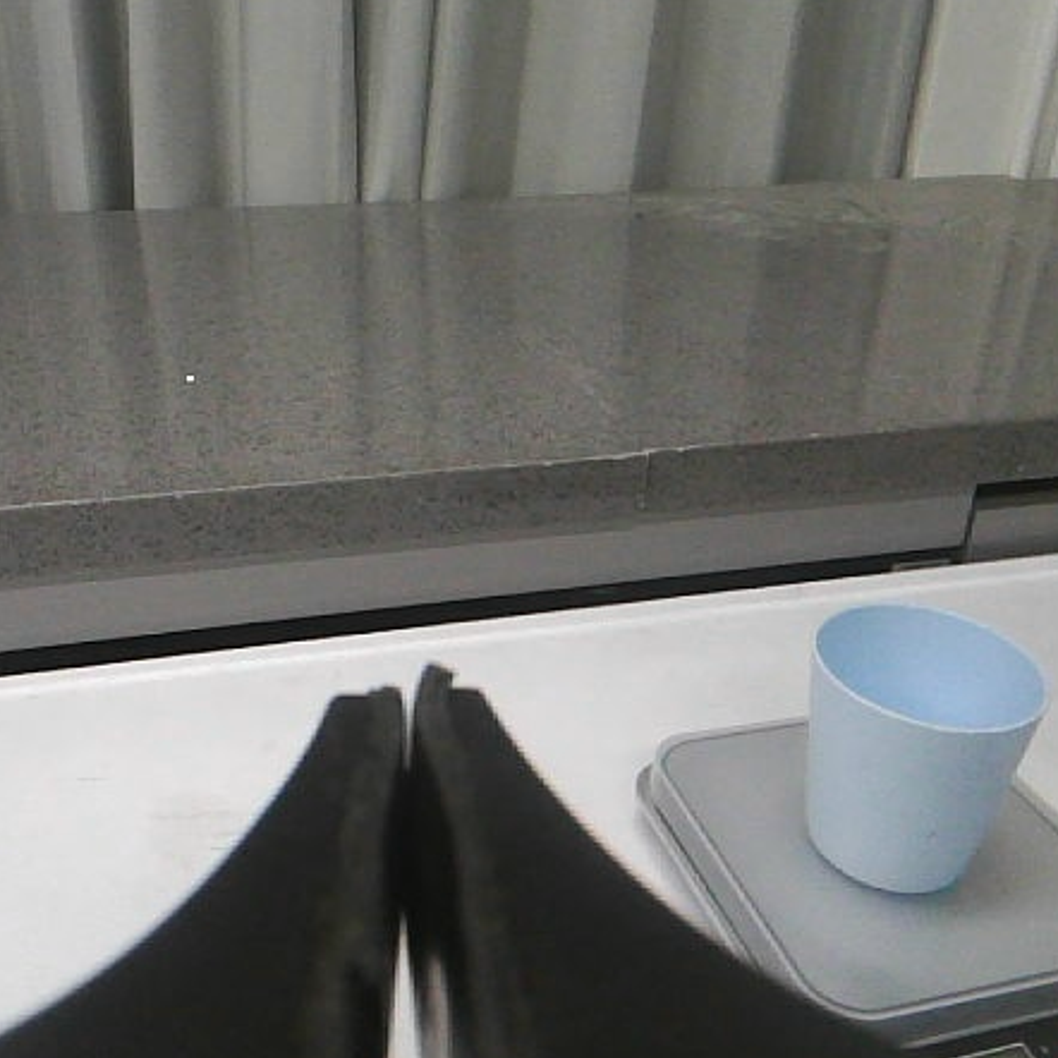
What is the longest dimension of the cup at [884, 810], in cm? 9.9 cm
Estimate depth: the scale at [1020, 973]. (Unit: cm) 39.0 cm
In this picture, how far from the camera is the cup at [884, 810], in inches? 15.7 in
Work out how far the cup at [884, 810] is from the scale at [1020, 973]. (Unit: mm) 66 mm
